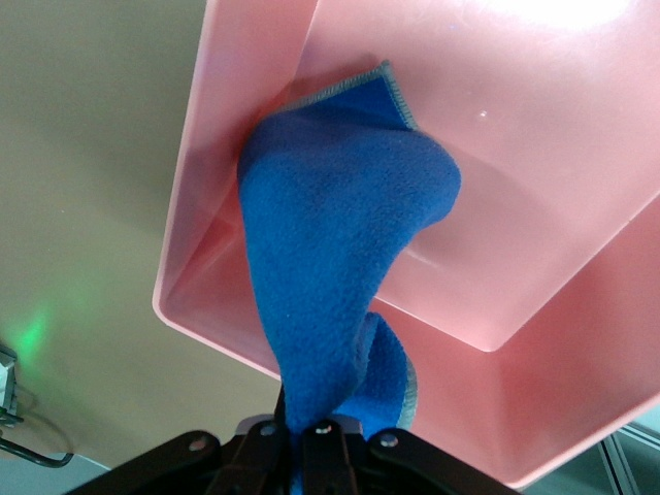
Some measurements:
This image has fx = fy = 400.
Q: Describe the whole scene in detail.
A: A black gripper at the bottom edge holds a blue cloth with stitched edges, which appears over a pink plastic bin. The bin fills much of the right side and sits on a pale, slightly glossy surface. A green glow and part of a device with a black cable are visible at the left edge.
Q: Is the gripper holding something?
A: Yes, it is.
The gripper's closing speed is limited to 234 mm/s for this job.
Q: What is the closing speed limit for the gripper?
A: The closing speed limit is 234 mm/s.
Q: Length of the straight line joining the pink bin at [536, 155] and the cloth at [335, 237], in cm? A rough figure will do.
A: 15
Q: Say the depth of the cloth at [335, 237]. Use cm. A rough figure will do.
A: 16
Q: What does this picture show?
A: It shows a black gripper holding a blue cloth over a pink plastic bin.
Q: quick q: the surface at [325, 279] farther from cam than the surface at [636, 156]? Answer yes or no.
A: no
